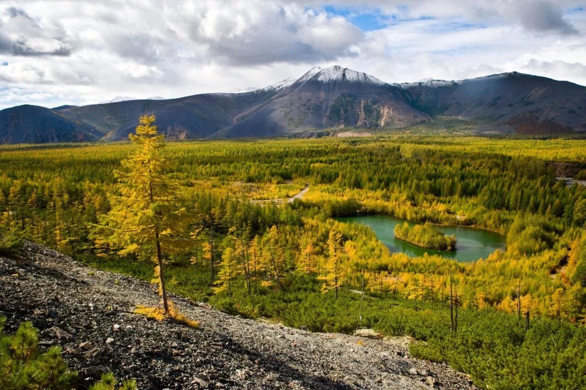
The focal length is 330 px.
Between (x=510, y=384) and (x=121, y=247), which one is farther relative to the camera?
(x=121, y=247)

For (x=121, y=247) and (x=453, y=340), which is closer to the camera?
(x=453, y=340)

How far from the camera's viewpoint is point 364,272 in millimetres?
47250

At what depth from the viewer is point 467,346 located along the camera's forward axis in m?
21.1

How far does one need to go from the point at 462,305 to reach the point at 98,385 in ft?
132

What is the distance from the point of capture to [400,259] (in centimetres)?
5100

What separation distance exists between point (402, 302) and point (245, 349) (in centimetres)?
2616

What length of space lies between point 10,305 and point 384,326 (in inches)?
942

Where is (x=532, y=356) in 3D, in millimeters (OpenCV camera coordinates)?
(13289, 8965, 18344)

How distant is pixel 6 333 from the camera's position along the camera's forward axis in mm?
9773

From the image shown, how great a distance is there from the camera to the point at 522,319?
27.9 m

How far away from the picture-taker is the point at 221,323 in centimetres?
2131

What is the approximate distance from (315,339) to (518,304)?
64.7 feet

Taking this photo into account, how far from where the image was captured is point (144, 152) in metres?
15.9

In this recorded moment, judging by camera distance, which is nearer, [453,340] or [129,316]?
[129,316]

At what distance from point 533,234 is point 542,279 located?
20942 mm

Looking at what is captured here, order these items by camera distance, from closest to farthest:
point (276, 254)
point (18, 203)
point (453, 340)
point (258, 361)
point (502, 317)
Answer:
point (258, 361), point (453, 340), point (502, 317), point (276, 254), point (18, 203)

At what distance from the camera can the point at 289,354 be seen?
56.0 ft

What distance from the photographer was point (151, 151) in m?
15.9

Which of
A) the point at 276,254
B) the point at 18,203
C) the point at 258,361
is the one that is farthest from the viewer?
the point at 18,203

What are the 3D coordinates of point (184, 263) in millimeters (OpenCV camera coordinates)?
(-16385, 10358, 49969)

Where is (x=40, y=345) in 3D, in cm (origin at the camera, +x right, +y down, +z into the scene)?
(-746, 444, 976)

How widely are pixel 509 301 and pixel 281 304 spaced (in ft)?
82.1
